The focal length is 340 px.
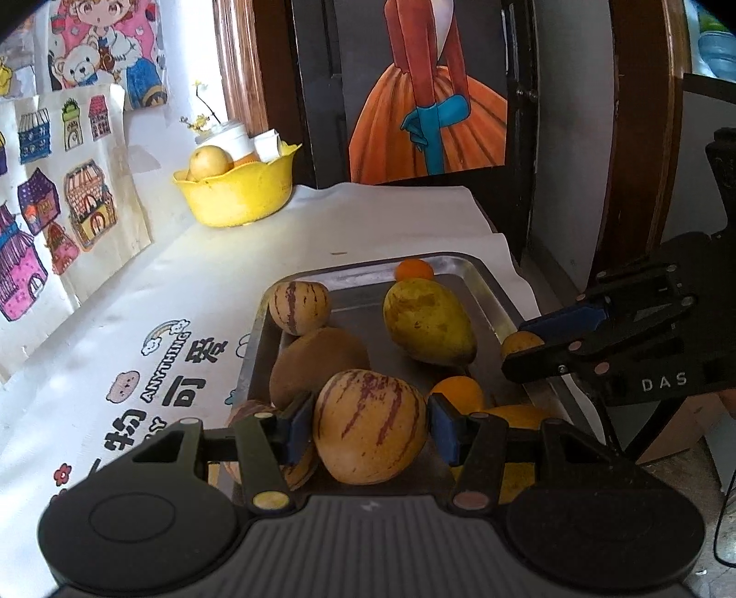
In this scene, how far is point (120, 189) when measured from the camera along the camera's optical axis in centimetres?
34.0

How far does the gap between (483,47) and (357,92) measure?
46.7 cm

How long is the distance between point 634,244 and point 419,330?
79.5 cm

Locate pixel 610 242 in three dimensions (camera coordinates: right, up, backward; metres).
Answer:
(0.665, 0.213, -0.761)

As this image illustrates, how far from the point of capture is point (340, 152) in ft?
2.573

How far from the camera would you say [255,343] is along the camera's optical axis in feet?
0.792

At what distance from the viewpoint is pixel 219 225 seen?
45.7 centimetres

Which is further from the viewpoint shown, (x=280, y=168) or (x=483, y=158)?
(x=483, y=158)

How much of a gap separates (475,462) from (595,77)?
1.268 meters

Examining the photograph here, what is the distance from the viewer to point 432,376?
216 millimetres

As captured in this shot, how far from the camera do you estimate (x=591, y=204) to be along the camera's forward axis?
963mm

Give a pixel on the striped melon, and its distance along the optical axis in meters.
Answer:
(373,422), 0.126 meters

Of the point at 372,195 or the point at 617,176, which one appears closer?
the point at 372,195

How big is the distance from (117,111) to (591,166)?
128.0 centimetres

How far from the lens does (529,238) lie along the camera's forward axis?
58.09 inches

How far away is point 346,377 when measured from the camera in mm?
143

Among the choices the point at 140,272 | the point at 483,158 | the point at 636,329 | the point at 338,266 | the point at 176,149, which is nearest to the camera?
the point at 636,329

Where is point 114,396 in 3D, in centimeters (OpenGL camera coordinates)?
(-21.2, -6.4, -21.9)
